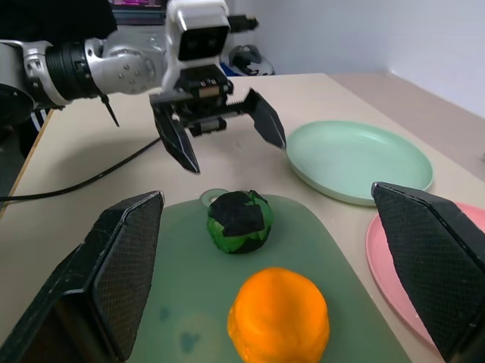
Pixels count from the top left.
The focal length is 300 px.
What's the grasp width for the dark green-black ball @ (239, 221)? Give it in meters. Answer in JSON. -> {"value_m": 0.060}
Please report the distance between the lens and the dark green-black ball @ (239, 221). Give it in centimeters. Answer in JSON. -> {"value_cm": 26.6}
